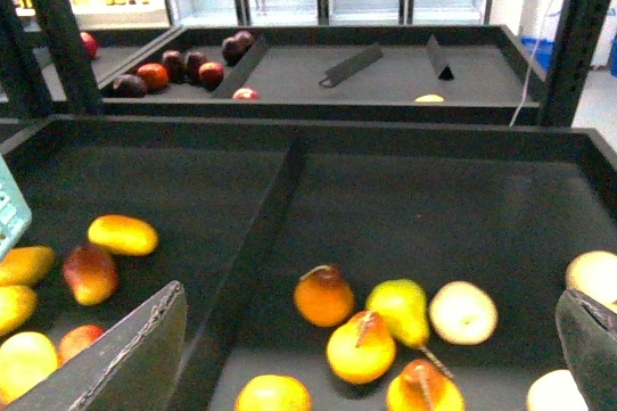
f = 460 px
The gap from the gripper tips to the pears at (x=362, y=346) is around 43.1 centimetres.
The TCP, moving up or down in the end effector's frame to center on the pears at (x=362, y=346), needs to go 32.6 centimetres down.
